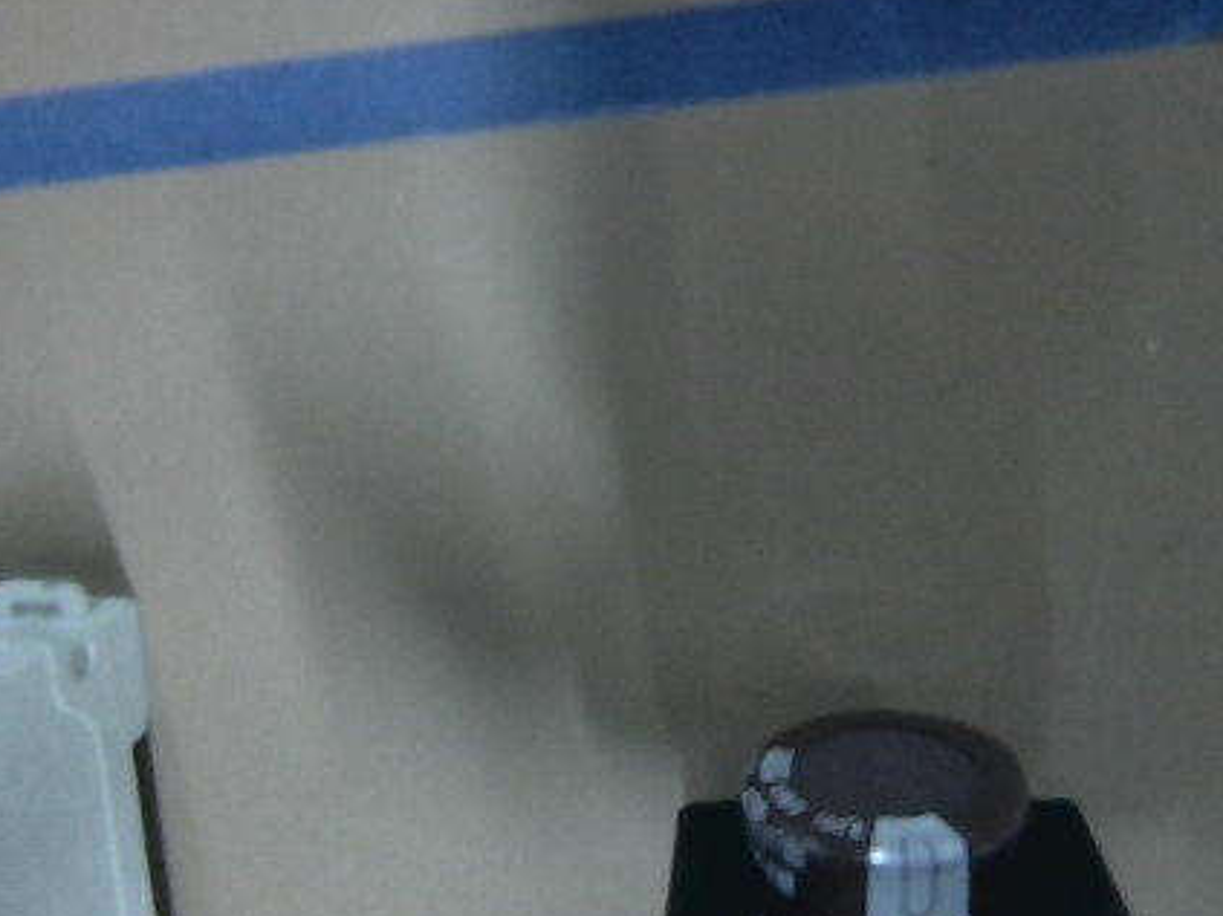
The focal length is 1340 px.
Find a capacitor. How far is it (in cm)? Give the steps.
Pixel: (883, 819)
Edge pixels: (758, 902), (1010, 902)
Size in the image = 1010 - 758 = 252 px
Real size: about 2.5 cm
Distance from the camera = focal length * real size / size in the image = 1340 * 2.5 / 252 = 13.3 cm
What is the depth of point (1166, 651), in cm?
15.5
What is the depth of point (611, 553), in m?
0.155
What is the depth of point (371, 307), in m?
0.149
